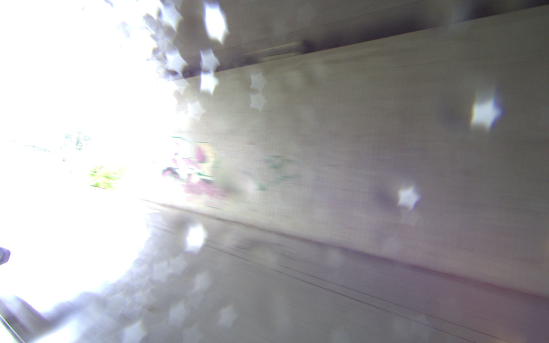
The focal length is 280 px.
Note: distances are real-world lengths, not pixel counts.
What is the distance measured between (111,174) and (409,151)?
1185cm

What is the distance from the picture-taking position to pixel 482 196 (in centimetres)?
473

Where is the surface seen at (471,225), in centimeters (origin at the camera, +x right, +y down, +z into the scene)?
(331, 76, 478)

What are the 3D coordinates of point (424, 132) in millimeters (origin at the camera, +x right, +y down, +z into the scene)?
(2747, -831, 5217)

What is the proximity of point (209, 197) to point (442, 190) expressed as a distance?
5618mm

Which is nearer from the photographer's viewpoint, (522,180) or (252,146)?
(522,180)

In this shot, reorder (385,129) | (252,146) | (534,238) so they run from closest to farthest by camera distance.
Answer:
1. (534,238)
2. (385,129)
3. (252,146)

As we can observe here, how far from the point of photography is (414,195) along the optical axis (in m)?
5.24

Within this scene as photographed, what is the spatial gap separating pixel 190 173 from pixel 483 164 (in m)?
7.00

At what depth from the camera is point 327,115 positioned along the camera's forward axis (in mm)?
6183

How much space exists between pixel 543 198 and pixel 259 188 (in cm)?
526

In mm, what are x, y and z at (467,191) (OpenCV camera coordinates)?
(3278, 195, 4834)

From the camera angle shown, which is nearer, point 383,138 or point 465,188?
point 465,188

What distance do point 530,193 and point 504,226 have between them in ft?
2.01

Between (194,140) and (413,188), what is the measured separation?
593 centimetres

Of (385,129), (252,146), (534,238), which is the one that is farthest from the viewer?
(252,146)

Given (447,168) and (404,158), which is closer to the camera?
(447,168)

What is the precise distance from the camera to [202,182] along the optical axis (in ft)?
26.3

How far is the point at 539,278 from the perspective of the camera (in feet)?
14.1

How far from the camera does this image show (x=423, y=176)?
17.0 feet

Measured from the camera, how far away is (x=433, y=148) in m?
5.11

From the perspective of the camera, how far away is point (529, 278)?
4.36 metres

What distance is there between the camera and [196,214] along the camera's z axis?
7773mm
